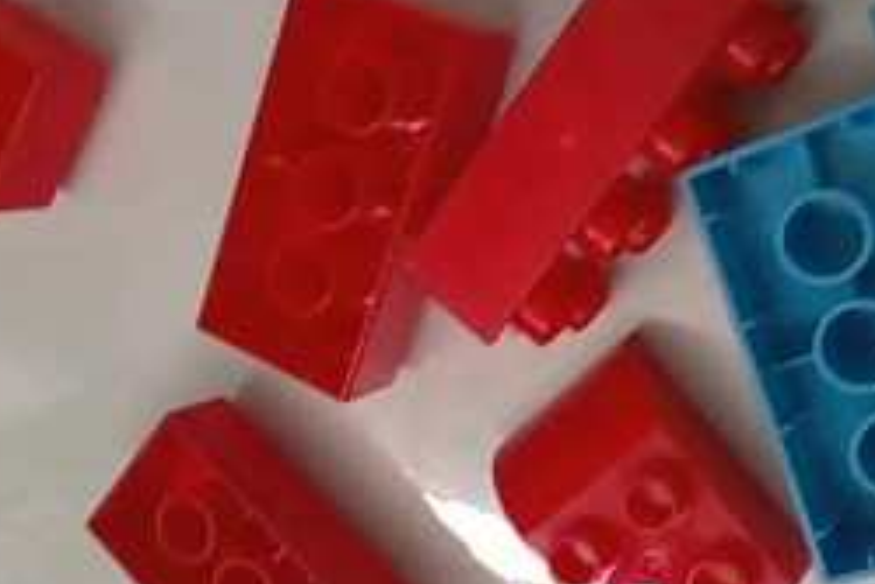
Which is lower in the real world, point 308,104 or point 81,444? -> It's point 81,444.
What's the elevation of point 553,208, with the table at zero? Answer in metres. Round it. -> Its height is 0.03m.
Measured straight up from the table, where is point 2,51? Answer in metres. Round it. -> Its height is 0.02m.
